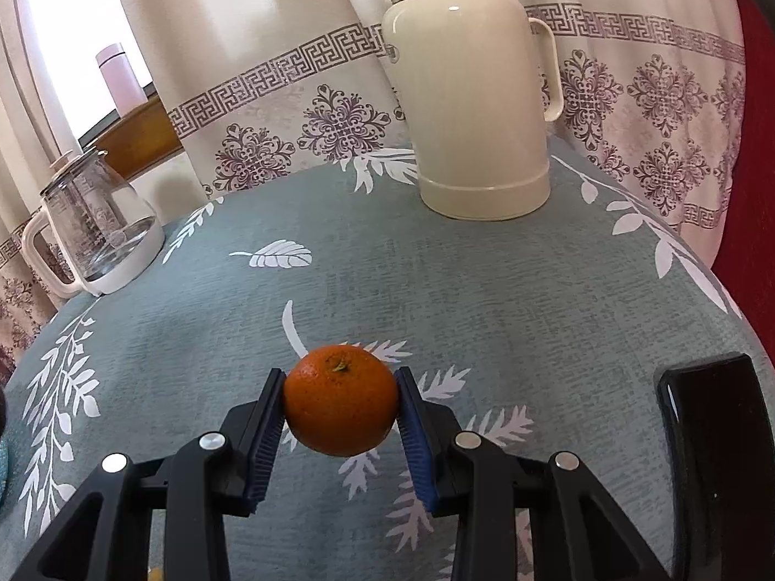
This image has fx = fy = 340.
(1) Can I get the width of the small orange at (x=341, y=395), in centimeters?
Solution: about 3.6 cm
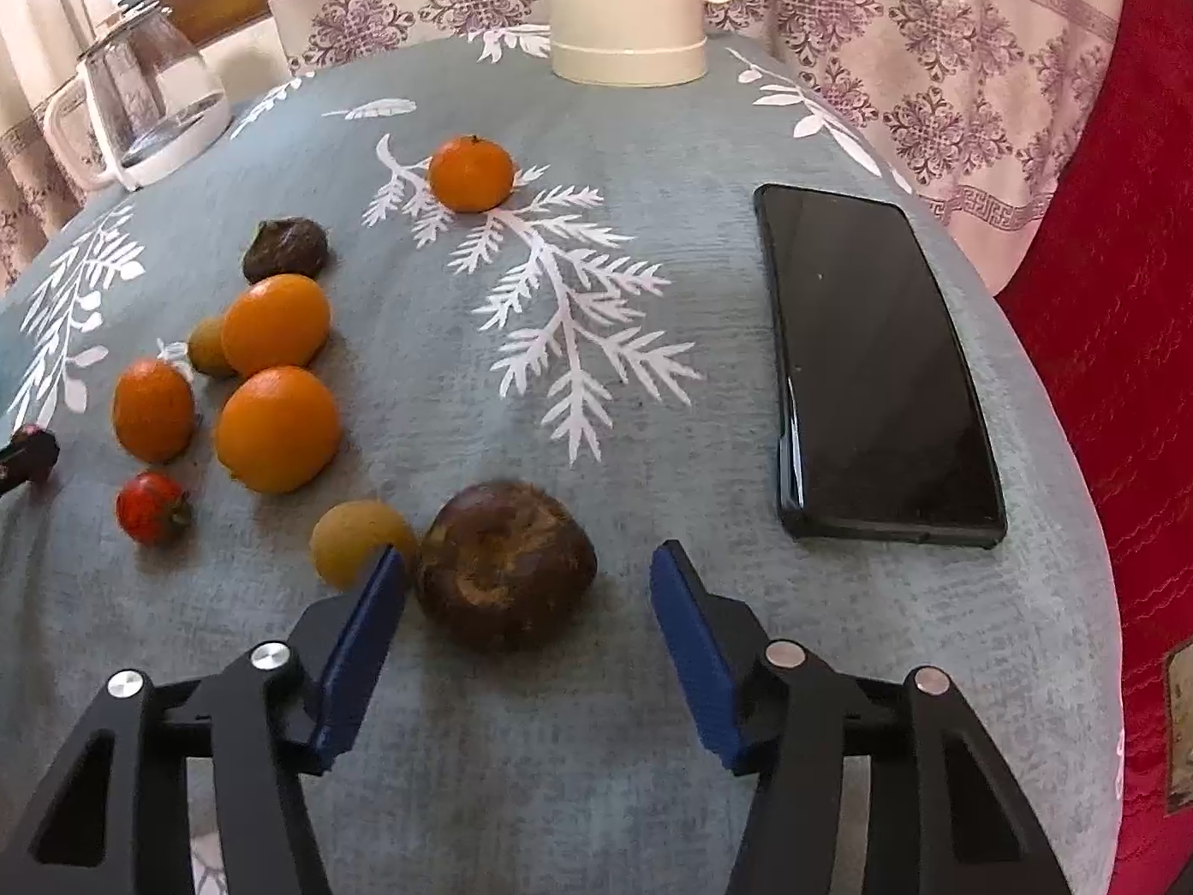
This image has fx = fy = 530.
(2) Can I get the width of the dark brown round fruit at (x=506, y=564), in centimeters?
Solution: about 3.8 cm
